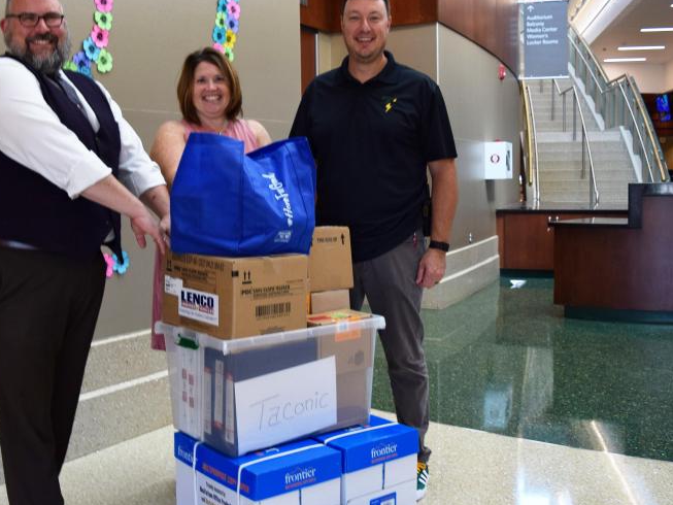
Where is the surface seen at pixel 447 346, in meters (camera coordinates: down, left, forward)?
(0.64, -0.75, 5.54)

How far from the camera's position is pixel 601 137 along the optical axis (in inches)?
532

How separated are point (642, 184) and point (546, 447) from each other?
3.55 m

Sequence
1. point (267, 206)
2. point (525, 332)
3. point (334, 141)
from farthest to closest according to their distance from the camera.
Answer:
1. point (525, 332)
2. point (334, 141)
3. point (267, 206)

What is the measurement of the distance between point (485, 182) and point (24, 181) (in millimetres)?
7553

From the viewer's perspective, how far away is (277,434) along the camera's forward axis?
214 cm

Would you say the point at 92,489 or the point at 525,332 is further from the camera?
the point at 525,332

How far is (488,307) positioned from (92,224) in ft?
18.0

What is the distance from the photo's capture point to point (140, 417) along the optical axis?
11.7 feet

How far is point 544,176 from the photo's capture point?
40.1ft

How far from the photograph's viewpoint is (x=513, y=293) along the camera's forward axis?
26.7 ft

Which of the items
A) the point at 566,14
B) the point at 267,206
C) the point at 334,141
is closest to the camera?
the point at 267,206

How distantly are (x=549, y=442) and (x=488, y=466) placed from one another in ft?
1.42

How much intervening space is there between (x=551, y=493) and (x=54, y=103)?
209 cm

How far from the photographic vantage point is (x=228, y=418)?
209cm

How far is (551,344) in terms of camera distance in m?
5.57

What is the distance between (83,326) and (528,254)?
8.10 m

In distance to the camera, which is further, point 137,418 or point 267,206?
point 137,418

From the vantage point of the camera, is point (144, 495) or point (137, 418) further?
point (137, 418)

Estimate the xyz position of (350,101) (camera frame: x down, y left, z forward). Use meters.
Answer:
(-0.51, -0.05, 2.77)

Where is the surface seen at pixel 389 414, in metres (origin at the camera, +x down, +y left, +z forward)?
(0.78, -0.25, 3.91)

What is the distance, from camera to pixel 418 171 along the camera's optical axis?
2.81 meters

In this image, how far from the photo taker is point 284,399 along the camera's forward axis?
213 cm
